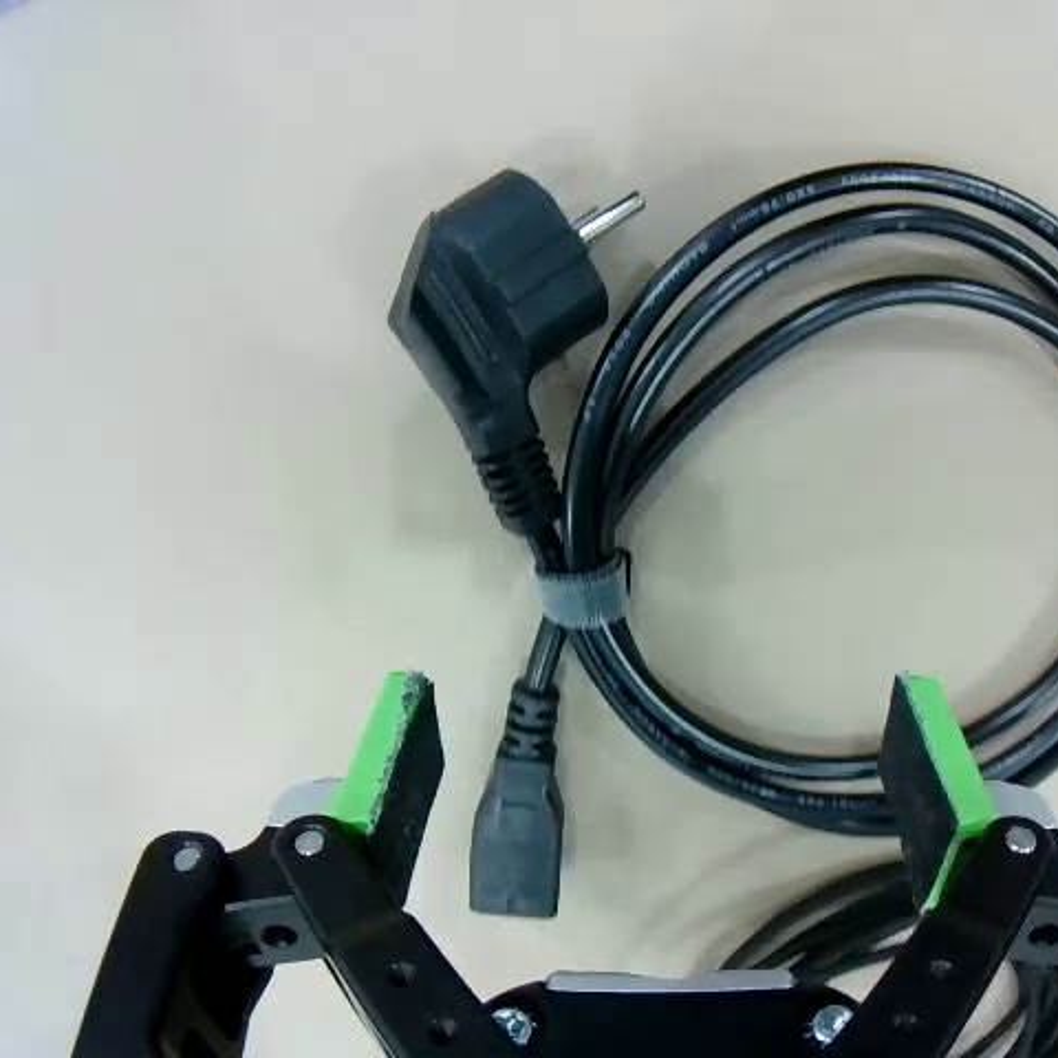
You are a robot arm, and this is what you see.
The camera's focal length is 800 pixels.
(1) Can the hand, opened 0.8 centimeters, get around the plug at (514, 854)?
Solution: No
